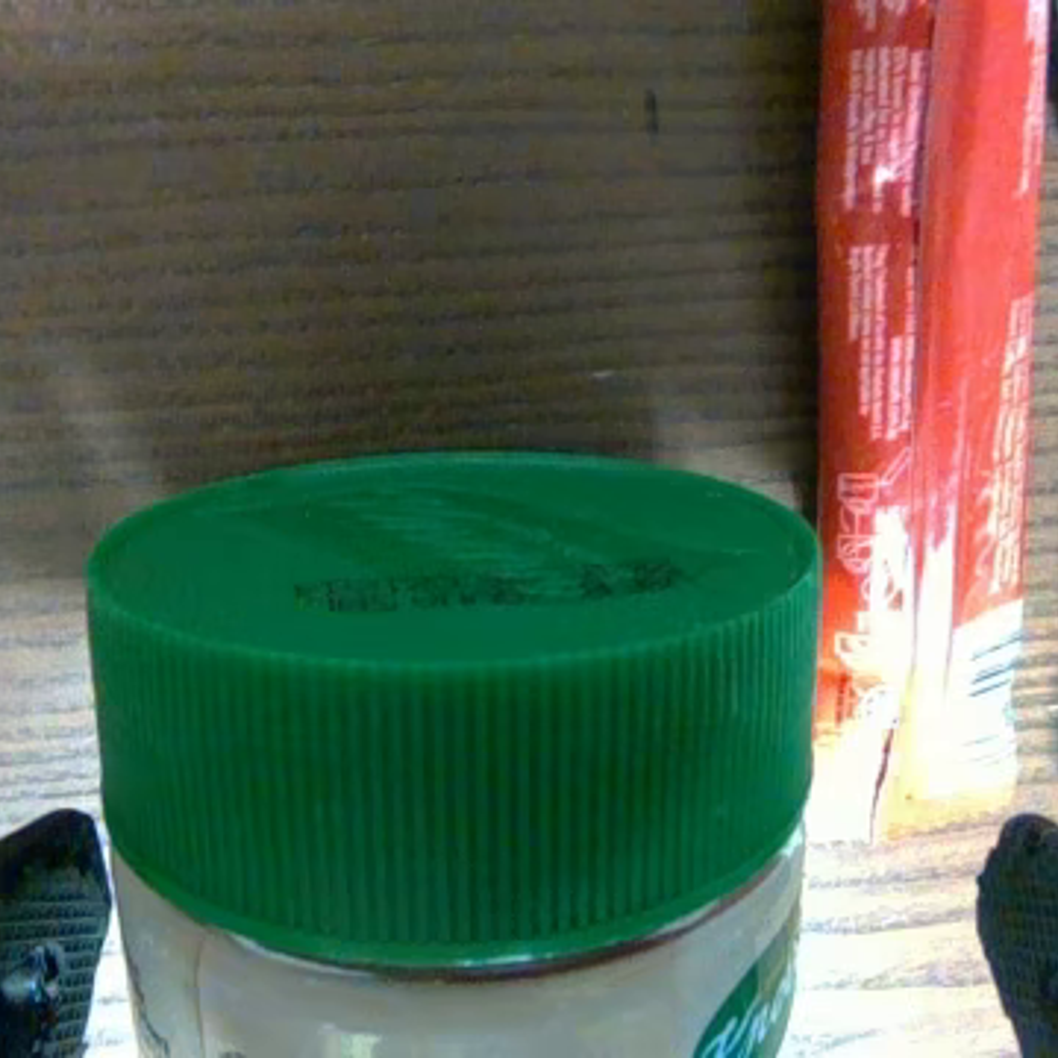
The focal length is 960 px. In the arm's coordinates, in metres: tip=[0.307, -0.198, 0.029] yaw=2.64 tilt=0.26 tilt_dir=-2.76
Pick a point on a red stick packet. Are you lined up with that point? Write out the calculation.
Red stick packet: pixel (930, 69)
Going straight down, the gripper lands at: (526, 868)
Gap right in the image ≈ 0.043 m
Gap up in the image ≈ 0.078 m
Image right, in the arm's axes = (cos(yaw), sin(yaw)) = (cos(2.64), sin(2.64)) = (-0.877, 0.481)
Image up, in the arm's axes = (-sin(yaw), cos(yaw)) = (-0.481, -0.877)
Move = gap right × image right + gap up × image up = 0.043 × (-0.877, 0.481) + 0.078 × (-0.481, -0.877) = (-0.075, -0.048) m
Goal = tip + move = (0.307, -0.198) + (-0.075, -0.048) = (0.232, -0.246) m
Distance to move = √((-0.075)² + (-0.048)²) = 0.089 m
Lined up (within 0.02 m)? 0.089 ≥ 0.02, so no
